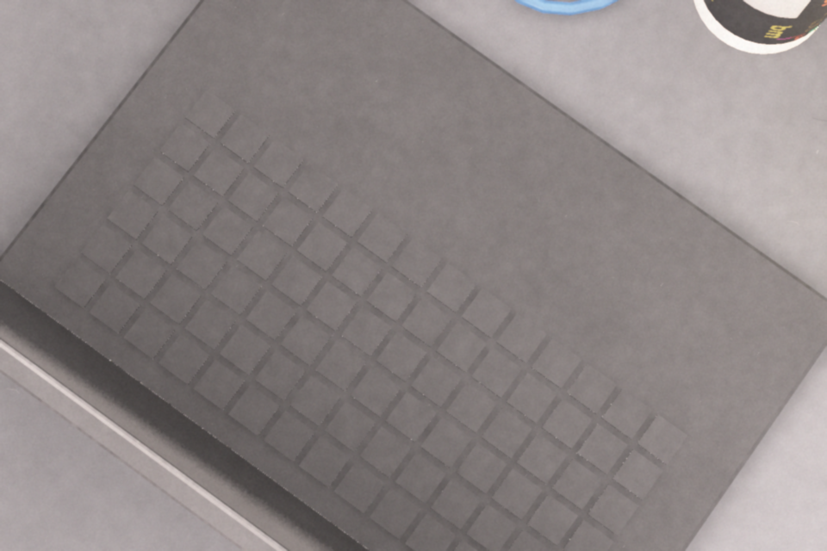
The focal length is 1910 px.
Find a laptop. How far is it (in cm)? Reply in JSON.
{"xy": [394, 300], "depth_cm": 84.1}
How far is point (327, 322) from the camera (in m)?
0.84
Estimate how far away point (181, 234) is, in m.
0.84
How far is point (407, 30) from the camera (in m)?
0.86
